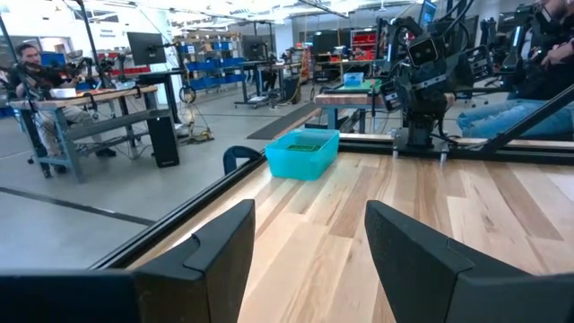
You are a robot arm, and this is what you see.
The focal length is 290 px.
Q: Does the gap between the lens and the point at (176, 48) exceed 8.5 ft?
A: Yes.
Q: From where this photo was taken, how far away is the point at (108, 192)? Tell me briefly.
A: About 9.1 ft.
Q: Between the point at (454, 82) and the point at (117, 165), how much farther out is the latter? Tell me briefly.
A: About 9.6 ft.
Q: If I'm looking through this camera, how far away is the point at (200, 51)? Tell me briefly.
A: 16.5 ft, roughly.
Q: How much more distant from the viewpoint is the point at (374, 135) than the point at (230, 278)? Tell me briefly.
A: Something like 2.6 ft.
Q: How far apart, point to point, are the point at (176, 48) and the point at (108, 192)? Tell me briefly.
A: Best guess: 8.9 ft.
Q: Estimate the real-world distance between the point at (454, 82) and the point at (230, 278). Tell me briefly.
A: They're about 1.9 ft apart.
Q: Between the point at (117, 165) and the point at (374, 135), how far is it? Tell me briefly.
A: Approximately 11.4 ft.
